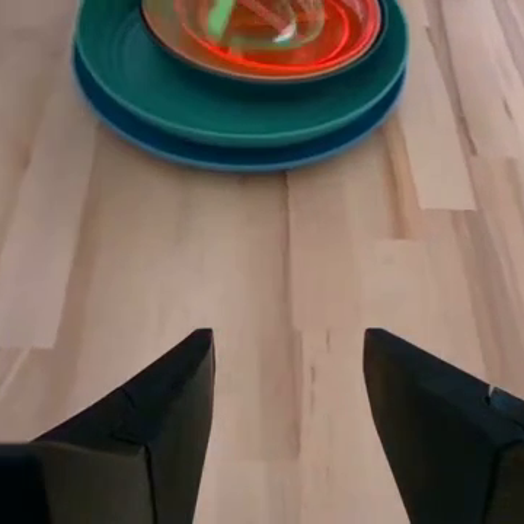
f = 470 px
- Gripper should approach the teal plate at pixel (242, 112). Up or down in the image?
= up
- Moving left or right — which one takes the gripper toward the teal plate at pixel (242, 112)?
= left
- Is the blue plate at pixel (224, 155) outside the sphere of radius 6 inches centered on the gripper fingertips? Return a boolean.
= true
